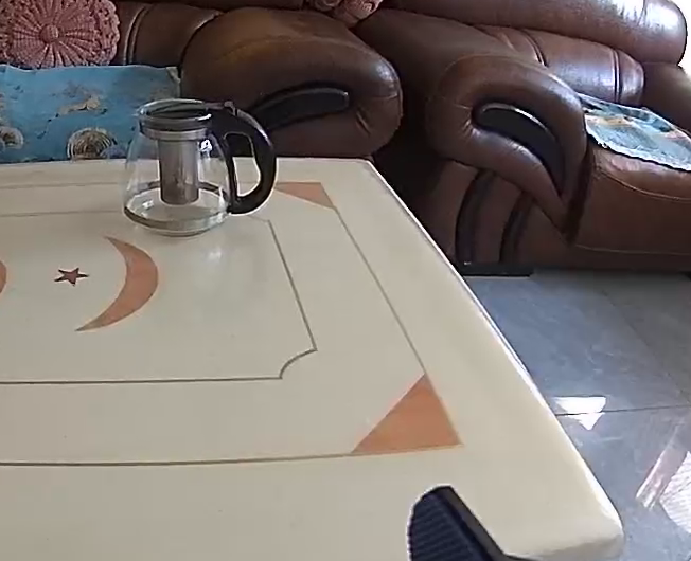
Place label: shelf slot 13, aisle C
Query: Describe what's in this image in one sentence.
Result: A glass teapot with a black handle and a metal infuser stands on a cream table with orange and dark line patterns, with brown leather sofas behind it and a black gripper tip at the bottom edge.
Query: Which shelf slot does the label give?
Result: The label gives shelf slot 13.
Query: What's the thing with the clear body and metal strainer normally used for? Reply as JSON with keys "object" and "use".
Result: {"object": "glass teapot", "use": "brewing and pouring tea"}
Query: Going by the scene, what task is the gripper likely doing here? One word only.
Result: Unclear
Query: From the camera's point of view, which is nearer: point (165,26) or the cream table at (48,422)?
Result: The cream table at (48,422).
